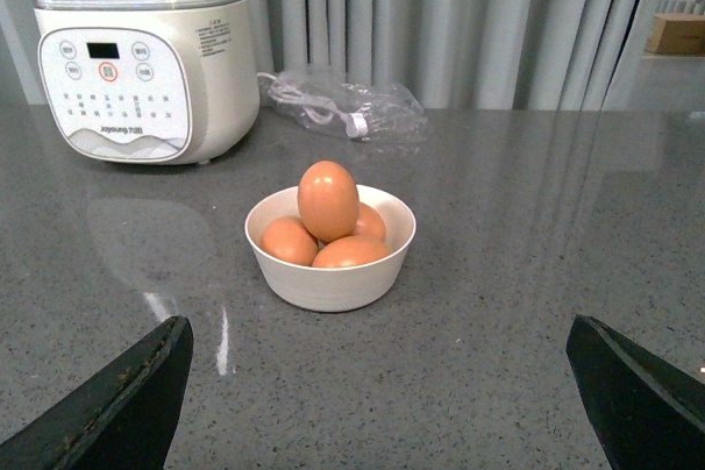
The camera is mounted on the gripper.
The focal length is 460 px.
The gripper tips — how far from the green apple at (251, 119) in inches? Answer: green apple not visible
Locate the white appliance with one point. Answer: (136, 70)
